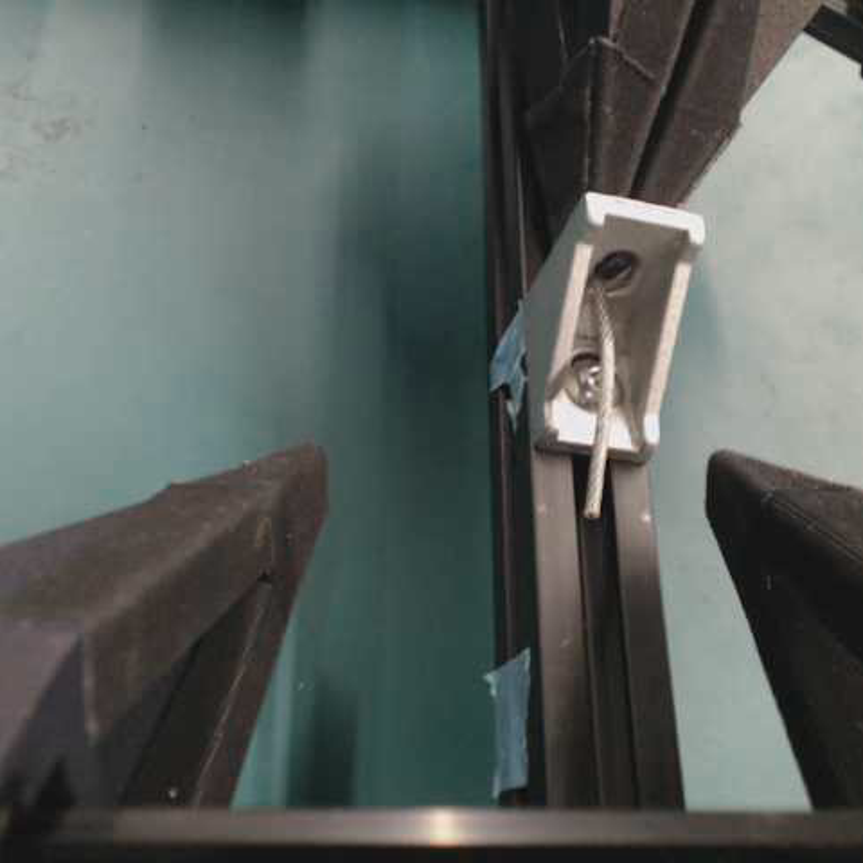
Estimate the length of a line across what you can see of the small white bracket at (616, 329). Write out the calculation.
True size: about 2.4 cm
Edges: (526, 309), (675, 343)
Apparent size = sqrt((675 - 526)^2 + (343 - 309)^2) = 153 px
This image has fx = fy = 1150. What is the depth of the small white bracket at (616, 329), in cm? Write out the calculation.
Distance = focal length * true size / apparent size = 1150 * 2.4 / 153 = 18.0 cm
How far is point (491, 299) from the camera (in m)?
0.21
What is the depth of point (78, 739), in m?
0.09
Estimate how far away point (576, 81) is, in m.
0.17
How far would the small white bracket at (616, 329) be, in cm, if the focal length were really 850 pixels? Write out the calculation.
Distance = focal length * true size / apparent size = 850 * 2.4 / 153 = 13.3 cm
